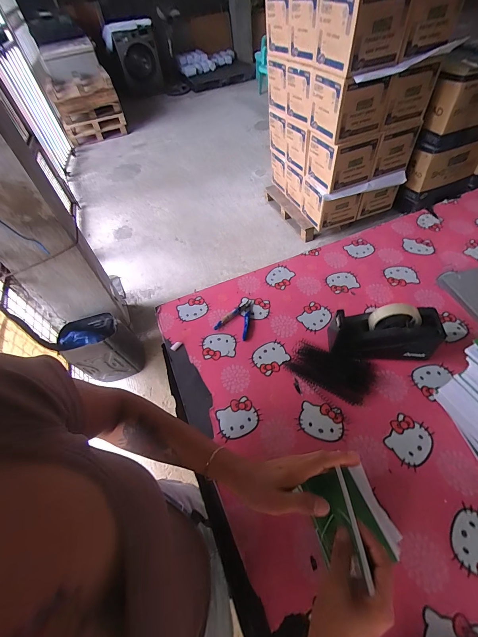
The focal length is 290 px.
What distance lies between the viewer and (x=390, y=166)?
6.774 feet

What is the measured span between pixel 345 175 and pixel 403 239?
4.334ft

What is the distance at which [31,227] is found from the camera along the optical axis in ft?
3.99

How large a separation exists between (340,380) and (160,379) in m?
1.29

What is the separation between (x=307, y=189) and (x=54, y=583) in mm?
2493

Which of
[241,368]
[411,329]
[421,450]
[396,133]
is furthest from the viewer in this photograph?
[396,133]

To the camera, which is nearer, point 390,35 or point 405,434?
point 405,434

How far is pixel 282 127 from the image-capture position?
7.788 ft

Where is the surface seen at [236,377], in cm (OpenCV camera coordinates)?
(-0.7, 13.3, 64.6)

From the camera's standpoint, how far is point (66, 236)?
1316mm

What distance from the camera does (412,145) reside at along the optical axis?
2.04 meters

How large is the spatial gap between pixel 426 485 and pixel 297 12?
259.0 centimetres

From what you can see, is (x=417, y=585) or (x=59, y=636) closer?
(x=59, y=636)

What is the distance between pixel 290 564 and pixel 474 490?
32.5 centimetres

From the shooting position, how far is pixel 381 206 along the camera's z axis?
2356 millimetres

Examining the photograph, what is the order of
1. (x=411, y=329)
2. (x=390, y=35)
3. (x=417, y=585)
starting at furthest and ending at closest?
(x=390, y=35) > (x=411, y=329) > (x=417, y=585)

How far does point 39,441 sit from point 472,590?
59.2 centimetres

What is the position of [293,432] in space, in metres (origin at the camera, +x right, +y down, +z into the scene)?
(0.105, 0.222, 0.561)

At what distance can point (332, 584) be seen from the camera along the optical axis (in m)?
0.32

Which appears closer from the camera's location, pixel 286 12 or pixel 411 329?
pixel 411 329

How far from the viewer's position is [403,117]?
6.127ft

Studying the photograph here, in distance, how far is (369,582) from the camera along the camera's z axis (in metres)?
0.31

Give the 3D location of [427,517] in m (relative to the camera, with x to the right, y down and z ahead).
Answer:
(0.302, 0.319, 0.461)
